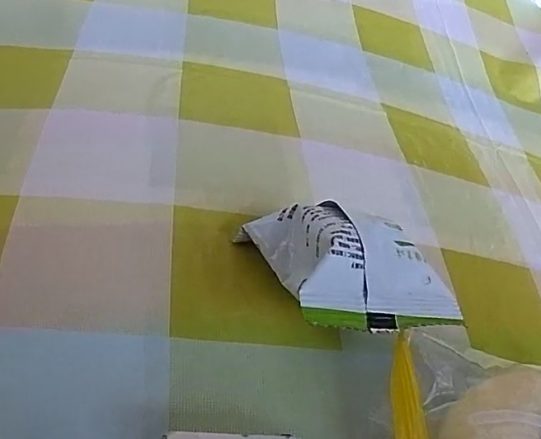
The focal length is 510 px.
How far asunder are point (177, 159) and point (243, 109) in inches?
2.07

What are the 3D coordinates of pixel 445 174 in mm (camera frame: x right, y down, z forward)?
(92, -27, 258)

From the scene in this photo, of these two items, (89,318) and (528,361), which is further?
(528,361)

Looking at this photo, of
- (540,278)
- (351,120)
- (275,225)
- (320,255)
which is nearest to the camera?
(320,255)

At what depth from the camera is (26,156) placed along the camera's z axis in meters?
0.184

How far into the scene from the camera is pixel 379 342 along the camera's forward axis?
16.7 cm

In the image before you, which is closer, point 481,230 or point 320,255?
point 320,255

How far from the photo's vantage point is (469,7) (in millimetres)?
400

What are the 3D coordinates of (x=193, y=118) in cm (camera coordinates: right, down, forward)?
(-3.4, -4.7, 22.5)

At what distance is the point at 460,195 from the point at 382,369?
125 millimetres

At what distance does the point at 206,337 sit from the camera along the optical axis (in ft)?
0.490

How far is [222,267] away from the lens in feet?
0.557

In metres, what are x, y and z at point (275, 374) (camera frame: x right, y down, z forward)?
(0.002, 0.046, 0.147)

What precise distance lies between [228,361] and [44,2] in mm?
241

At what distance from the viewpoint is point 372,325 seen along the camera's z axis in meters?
0.134

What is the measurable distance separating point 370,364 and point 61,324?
0.325ft

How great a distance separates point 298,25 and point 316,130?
0.361 ft

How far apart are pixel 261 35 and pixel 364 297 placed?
212mm

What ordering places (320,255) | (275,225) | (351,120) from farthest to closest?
(351,120) > (275,225) > (320,255)

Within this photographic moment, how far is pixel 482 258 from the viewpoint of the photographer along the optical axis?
0.220 meters

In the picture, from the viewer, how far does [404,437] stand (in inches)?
4.85

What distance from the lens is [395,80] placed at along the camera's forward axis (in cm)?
31.2

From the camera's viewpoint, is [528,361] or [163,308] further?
[528,361]
